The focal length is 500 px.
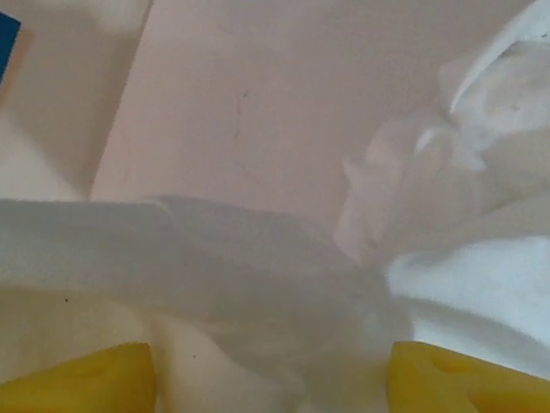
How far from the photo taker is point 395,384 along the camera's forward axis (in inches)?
3.60

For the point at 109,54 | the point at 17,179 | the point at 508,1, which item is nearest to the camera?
the point at 508,1

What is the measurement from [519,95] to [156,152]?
370 mm

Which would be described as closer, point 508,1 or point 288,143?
point 508,1

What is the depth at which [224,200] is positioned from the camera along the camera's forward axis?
0.430 meters

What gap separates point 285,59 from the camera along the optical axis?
0.423 meters

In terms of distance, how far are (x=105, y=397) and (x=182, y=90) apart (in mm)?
473

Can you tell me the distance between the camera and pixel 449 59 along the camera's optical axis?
32.1 centimetres

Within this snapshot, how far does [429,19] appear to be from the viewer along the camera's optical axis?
338mm

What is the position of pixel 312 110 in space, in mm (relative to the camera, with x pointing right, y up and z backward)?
(29, 75, -389)

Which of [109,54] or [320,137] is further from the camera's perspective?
[109,54]

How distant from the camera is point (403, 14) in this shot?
353 mm

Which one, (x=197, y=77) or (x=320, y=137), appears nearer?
(x=320, y=137)

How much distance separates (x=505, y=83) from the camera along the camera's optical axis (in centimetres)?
23.8

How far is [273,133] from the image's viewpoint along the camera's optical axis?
1.350 feet

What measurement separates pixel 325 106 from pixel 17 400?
0.334 meters

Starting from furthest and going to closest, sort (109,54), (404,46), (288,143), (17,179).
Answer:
(109,54) > (17,179) > (288,143) > (404,46)

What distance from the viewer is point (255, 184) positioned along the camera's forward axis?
411 mm

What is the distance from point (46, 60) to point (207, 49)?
195 millimetres

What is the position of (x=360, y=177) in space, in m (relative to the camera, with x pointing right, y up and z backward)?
(0.055, 0.019, -0.329)

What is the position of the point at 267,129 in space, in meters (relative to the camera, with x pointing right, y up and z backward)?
(-0.006, 0.064, -0.416)

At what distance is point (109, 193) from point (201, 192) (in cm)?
16.0

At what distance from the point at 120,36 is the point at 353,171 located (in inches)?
16.41
